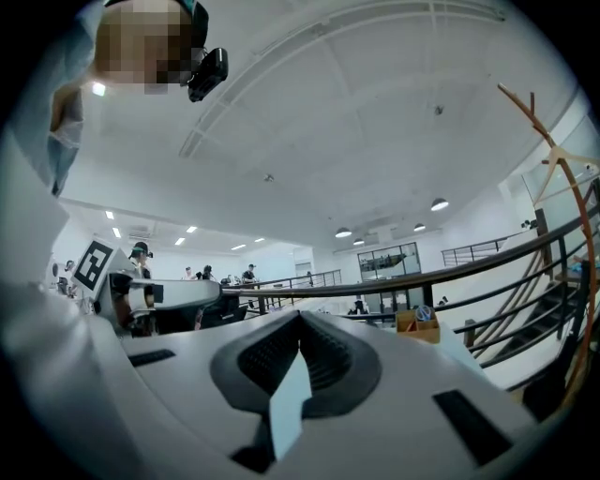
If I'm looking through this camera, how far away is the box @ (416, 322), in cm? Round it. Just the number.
50
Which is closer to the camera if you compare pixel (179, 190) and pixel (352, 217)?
pixel (179, 190)
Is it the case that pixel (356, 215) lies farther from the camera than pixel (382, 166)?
yes
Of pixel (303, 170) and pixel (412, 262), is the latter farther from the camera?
yes
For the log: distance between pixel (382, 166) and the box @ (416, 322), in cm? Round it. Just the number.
406
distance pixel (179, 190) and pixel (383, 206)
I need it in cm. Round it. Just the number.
661
